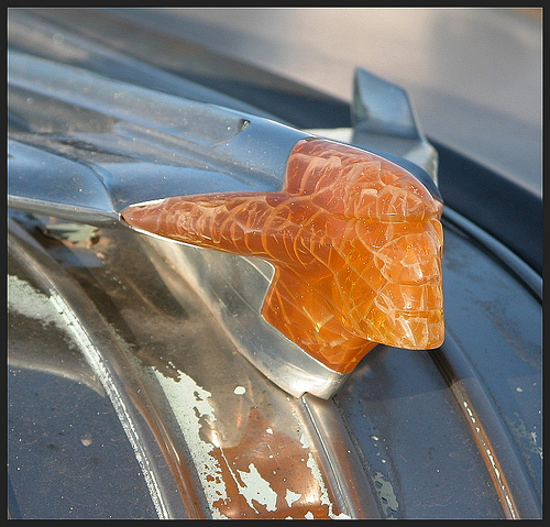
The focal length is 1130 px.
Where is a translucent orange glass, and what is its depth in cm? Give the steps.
Location: (329, 250)
Edges: (127, 208), (441, 292)
Size in pixels = sqrt((441 - 127)**2 + (292 - 208)**2) = 325 px
Real size ~ 12.0 cm
Depth = focal length * real size / size in pixels = 1130 * 12.0 / 325 = 41.7 cm
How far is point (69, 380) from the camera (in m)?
0.455
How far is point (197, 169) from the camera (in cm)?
45.9
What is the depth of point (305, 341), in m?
0.453
